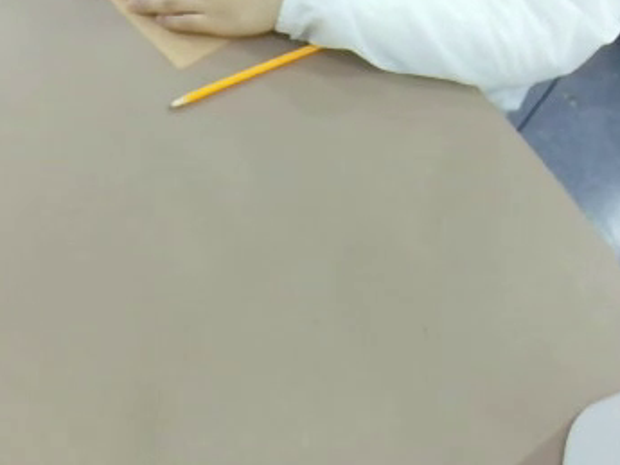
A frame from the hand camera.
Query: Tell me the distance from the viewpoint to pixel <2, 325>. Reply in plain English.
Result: I'd say 45.4cm.
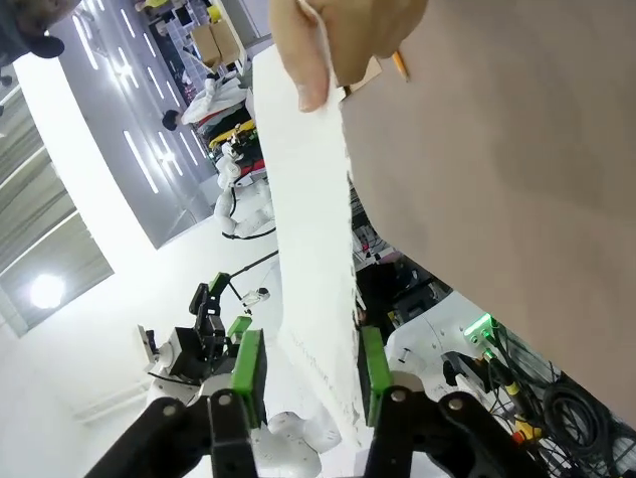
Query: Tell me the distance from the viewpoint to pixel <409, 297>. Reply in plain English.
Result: I'd say 301.3cm.
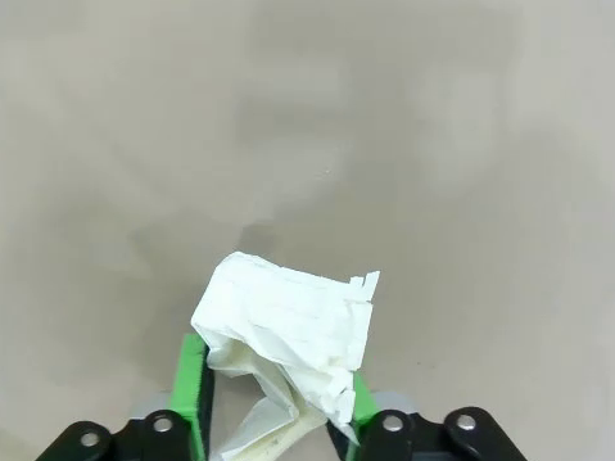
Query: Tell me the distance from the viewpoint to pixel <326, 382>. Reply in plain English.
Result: I'd say 10.8cm.
